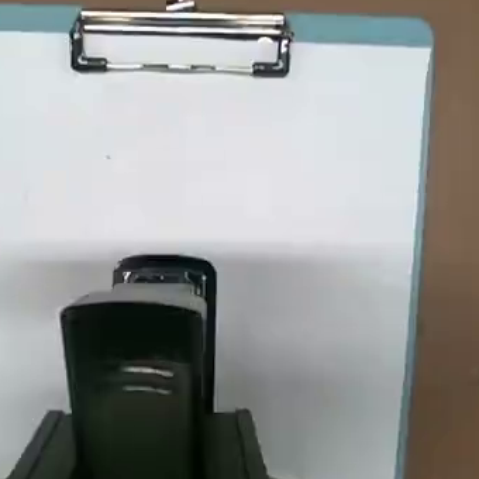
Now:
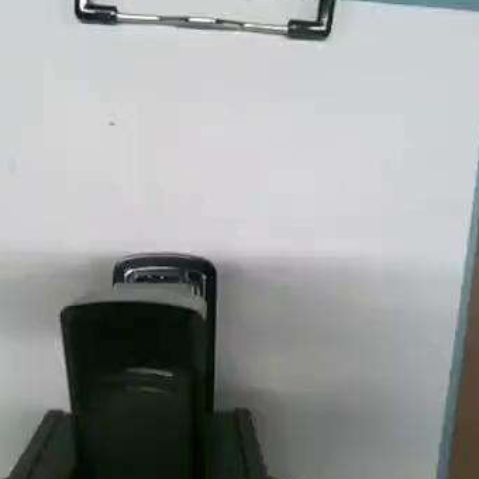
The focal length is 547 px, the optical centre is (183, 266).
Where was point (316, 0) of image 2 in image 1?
[275, 44]
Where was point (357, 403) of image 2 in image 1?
[328, 380]
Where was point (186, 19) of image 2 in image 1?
[166, 65]
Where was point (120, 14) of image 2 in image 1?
[109, 64]
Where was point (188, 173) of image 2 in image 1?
[175, 196]
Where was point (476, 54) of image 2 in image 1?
[412, 82]
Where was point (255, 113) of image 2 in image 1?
[229, 142]
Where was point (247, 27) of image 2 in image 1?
[218, 70]
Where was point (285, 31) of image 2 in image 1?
[250, 72]
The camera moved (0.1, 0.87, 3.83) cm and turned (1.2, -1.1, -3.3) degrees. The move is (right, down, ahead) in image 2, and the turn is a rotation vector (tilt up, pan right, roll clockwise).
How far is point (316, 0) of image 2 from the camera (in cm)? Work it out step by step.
Same point in image 1: (275, 44)
Lens distortion: small
Corrected for the turn = (275, 44) rotated by (-1.2, 1.1, 3.3) degrees = (297, 62)
Parallax in y = 62 − 0 = 62 px
Pixels from centre = 62 − 266 = -204 px
Depth = (focal length × move down − pixels from centre × move ahead) / parallax = (547 × 0.87 − (-204) × 3.83) / 62 = (475.89 − (-781.32)) / 62 = 1257.21 / 62 = 20.3 cm
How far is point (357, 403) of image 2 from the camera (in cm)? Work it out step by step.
Same point in image 1: (328, 380)
Lens distortion: small
Corrected for the turn = (328, 380) rotated by (-1.2, 1.1, 3.3) degrees = (333, 401)
Parallax in x = 333 − 357 = -24 px
Pixels from centre = 333 − 183 = 150 px
Depth = (focal length × move right − pixels from centre × move ahead) / parallax = (547 × 0.1 − 150 × 3.83) / (-24) = (54.7 − 574.5) / (-24) = -519.8 / (-24) = 21.7 cm
